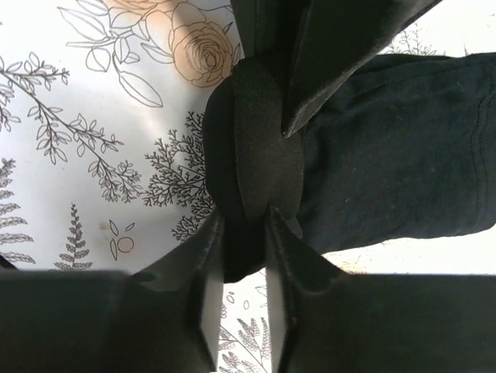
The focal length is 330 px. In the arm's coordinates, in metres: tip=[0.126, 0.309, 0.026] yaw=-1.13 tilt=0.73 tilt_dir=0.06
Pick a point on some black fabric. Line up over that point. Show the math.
Black fabric: at (407, 145)
Where the gripper would land: (245, 215)
Gap right in the picture: about 0.086 m
Gap up in the picture: about 0.029 m
Picture right, in the arm's axes = (cos(yaw), sin(yaw)) = (cos(-1.13), sin(-1.13)) = (0.427, -0.904)
Picture up, in the arm's axes = (-sin(yaw), cos(yaw)) = (0.904, 0.427)
Move = gap right * picture right + gap up * picture up = 0.086 * (0.427, -0.904) + 0.029 * (0.904, 0.427) = (0.063, -0.065) m
Target = tip + move = (0.126, 0.309) + (0.063, -0.065) = (0.189, 0.244) m
Distance to move = sqrt(0.063^2 + (-0.065)^2) = 0.091 m
Lined up before moving (within 0.02 m)? 0.091 >= 0.02, so no
